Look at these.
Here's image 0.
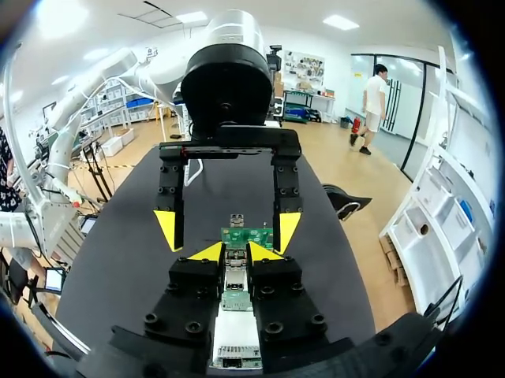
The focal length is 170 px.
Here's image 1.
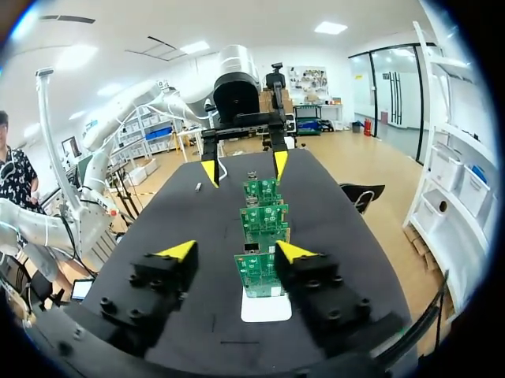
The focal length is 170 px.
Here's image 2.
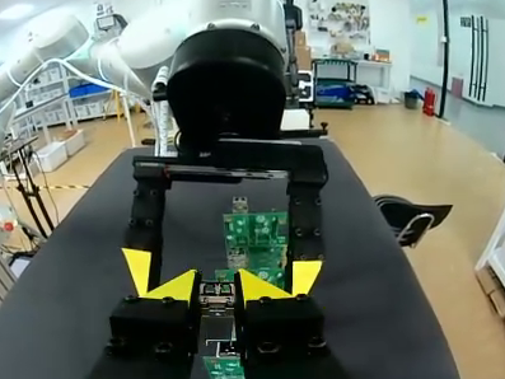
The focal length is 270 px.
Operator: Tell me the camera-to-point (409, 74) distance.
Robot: about 4.01 m
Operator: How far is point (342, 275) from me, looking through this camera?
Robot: about 0.37 m
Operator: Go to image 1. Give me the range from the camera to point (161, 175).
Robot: about 2.99 m
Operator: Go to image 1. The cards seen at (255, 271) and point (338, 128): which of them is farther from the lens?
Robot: point (338, 128)
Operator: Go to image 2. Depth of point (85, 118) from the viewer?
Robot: about 4.16 m
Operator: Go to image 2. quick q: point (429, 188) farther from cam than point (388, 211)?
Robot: yes
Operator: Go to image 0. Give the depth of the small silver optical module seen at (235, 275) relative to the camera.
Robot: about 0.11 m
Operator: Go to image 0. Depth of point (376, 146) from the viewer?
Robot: about 2.84 m
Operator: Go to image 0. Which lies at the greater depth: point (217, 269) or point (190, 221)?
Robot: point (190, 221)
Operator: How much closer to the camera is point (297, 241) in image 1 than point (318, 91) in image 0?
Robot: 3.23 m
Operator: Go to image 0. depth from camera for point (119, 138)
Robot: about 2.48 m
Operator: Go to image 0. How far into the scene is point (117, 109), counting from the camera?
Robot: about 2.58 m
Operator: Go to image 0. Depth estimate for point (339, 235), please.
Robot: about 0.34 m
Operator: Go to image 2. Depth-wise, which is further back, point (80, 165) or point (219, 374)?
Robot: point (80, 165)
